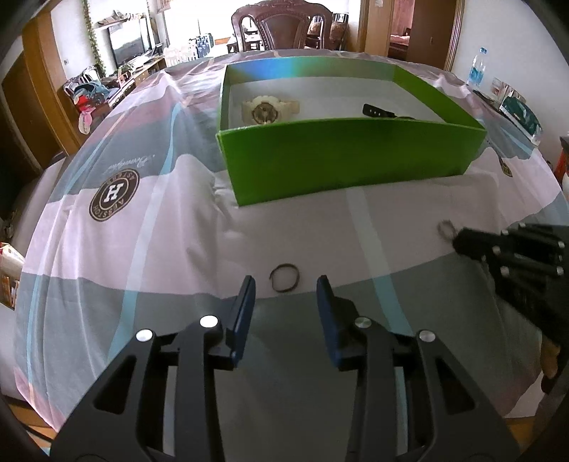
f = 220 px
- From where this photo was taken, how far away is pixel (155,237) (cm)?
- 17.1cm
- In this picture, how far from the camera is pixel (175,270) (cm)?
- 15.4cm
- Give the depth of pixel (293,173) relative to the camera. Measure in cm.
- 16.4cm
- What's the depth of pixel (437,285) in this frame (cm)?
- 14.0cm
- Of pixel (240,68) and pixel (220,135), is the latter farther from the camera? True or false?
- false
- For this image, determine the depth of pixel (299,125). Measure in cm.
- 13.0cm
